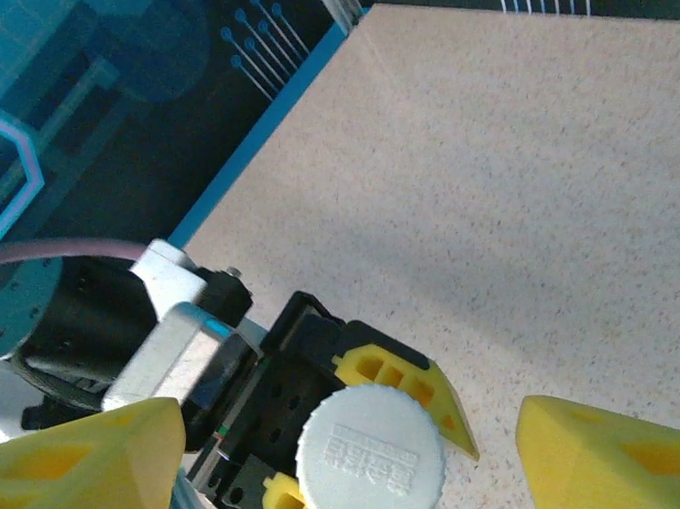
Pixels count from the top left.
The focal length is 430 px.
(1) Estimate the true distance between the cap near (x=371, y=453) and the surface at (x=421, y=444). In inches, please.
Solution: 0.6
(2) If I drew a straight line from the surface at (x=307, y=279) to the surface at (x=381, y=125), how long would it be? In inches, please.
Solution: 9.2
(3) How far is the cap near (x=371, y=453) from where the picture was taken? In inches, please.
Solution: 4.6
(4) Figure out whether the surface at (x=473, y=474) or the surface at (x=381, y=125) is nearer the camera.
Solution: surface at (x=473, y=474)
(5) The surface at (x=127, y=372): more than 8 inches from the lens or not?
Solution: nope
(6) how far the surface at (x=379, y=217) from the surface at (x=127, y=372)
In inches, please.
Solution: 16.0
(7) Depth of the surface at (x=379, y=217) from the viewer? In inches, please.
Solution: 20.5
